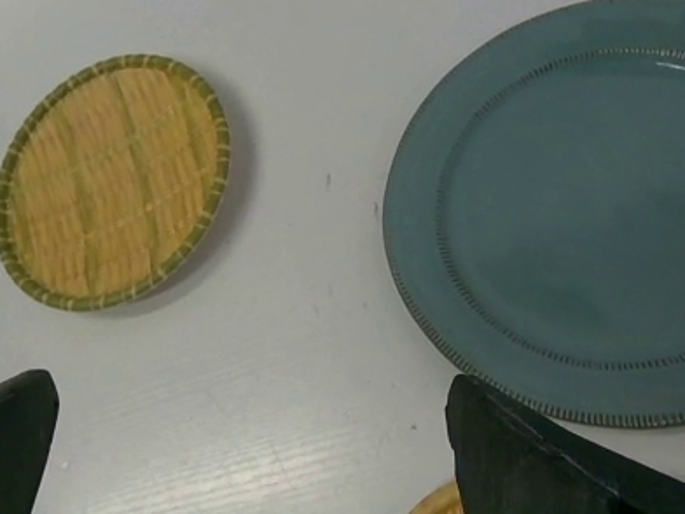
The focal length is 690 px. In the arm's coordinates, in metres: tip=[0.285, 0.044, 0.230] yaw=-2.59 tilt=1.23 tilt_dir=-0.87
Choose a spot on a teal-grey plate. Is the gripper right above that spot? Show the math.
Teal-grey plate: at (617, 203)
Spot straight below the gripper: (436, 469)
Gap right in the picture ~ 0.099 m
Gap up in the picture ~ 0.123 m
Picture right, in the arm's axes = (cos(yaw), sin(yaw)) = (cos(-2.59), sin(-2.59)) = (-0.852, -0.524)
Picture up, in the arm's axes = (-sin(yaw), cos(yaw)) = (0.524, -0.852)
Move = gap right * picture right + gap up * picture up = 0.099 * (-0.852, -0.524) + 0.123 * (0.524, -0.852) = (-0.020, -0.157) m
Goal = tip + move = (0.285, 0.044) + (-0.020, -0.157) = (0.265, -0.113) m
Length of the move = sqrt((-0.020)**2 + (-0.157)**2) = 0.158 m
Lined up (within 0.02 m)? 0.158 >= 0.02, so no
